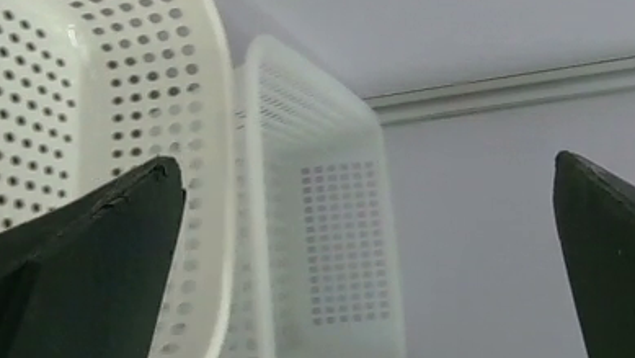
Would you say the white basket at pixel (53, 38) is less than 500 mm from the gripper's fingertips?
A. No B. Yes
B.

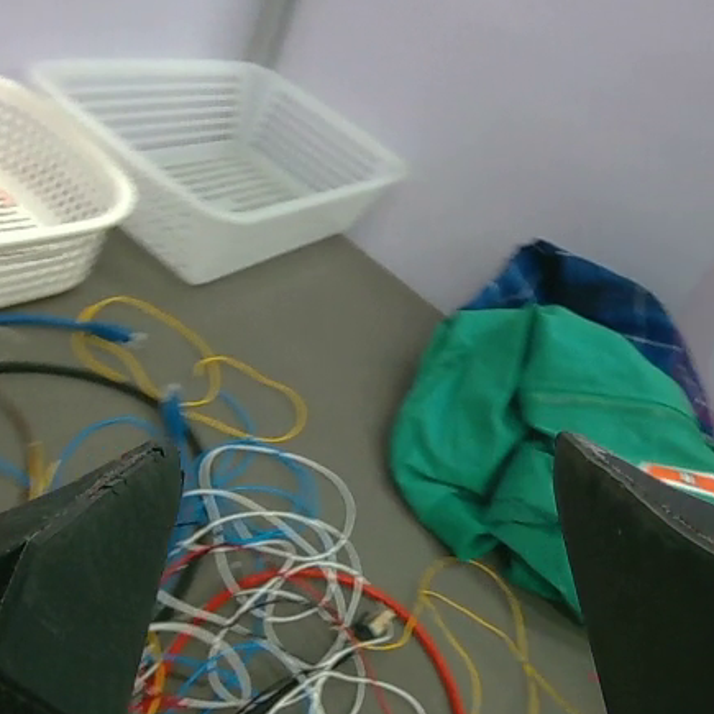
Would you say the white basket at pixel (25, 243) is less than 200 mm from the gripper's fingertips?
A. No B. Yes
A.

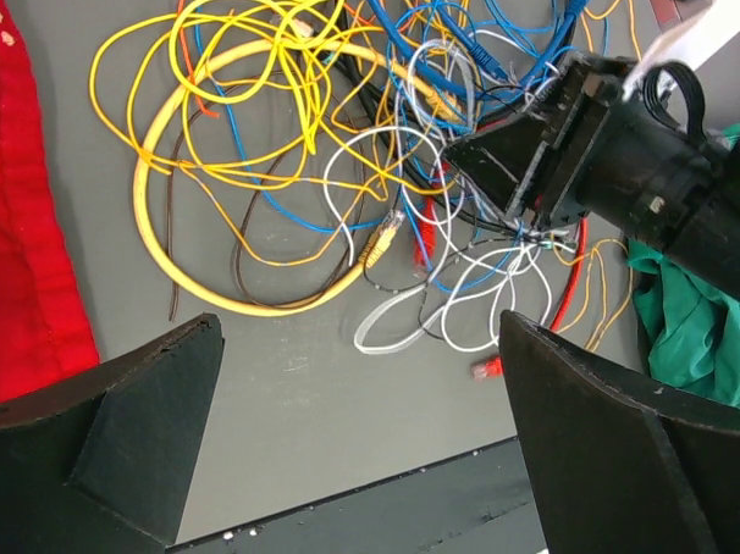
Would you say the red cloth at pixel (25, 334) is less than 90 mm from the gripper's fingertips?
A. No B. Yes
A.

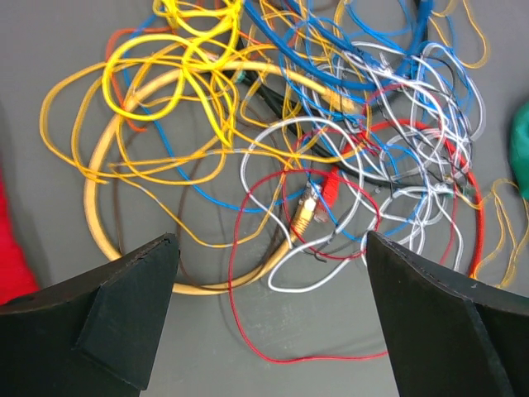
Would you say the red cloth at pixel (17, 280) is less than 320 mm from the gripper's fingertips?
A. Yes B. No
A.

